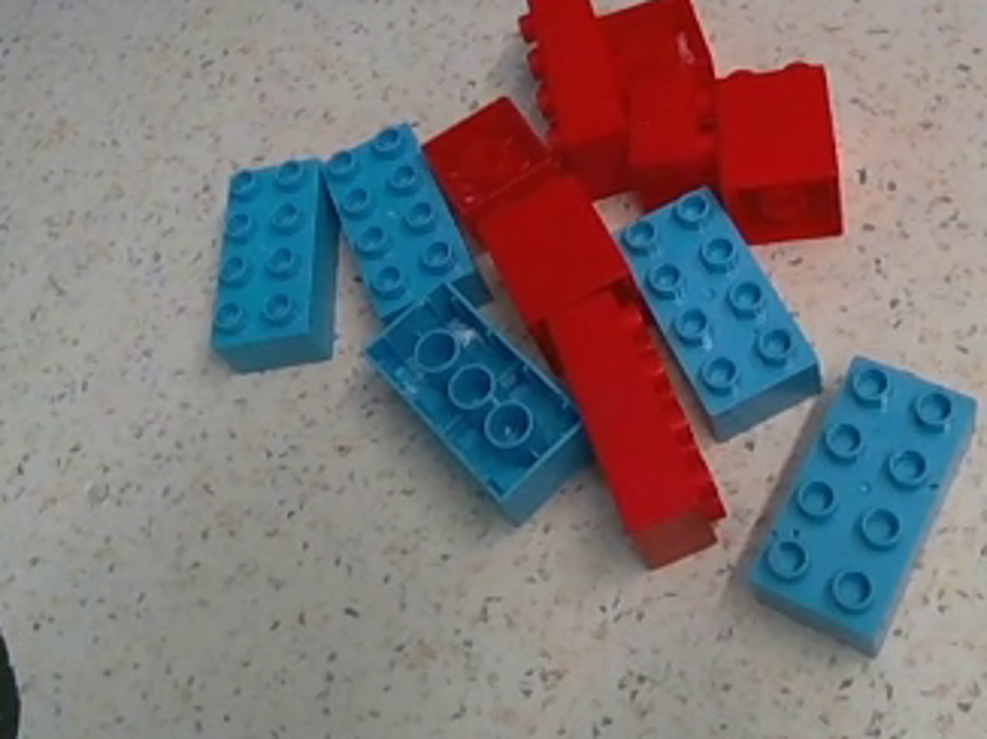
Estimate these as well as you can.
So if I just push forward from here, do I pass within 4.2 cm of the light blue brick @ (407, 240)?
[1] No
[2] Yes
1
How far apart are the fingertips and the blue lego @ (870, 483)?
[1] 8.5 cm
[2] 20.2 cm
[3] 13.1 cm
2
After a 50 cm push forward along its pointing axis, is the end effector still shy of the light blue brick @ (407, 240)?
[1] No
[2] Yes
1
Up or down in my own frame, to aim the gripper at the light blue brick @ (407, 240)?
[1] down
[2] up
1
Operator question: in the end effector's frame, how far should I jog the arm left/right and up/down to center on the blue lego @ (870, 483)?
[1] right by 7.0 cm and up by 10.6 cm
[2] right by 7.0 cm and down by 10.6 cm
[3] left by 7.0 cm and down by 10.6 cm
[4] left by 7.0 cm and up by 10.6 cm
2
